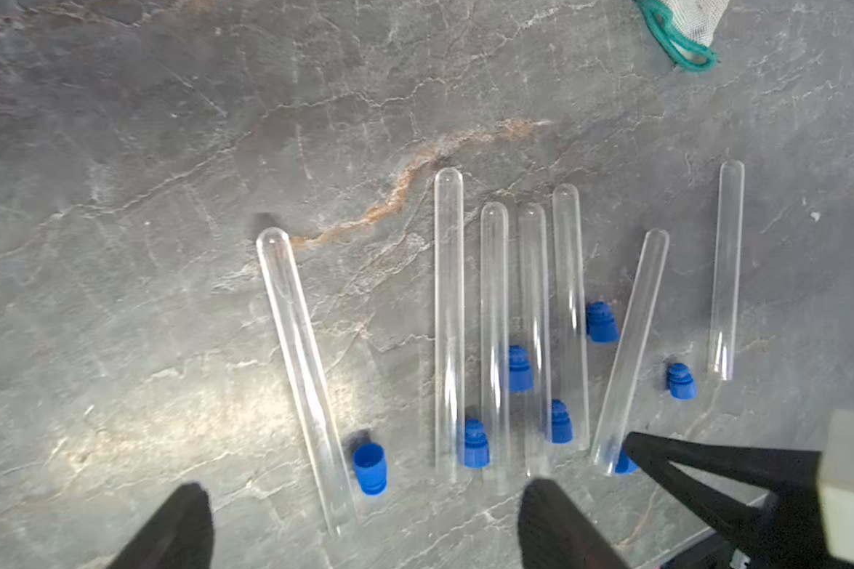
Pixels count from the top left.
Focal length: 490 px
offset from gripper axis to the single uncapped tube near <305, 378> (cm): 2 left, 6 down
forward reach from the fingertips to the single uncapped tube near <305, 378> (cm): 10
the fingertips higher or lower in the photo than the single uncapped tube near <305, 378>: lower
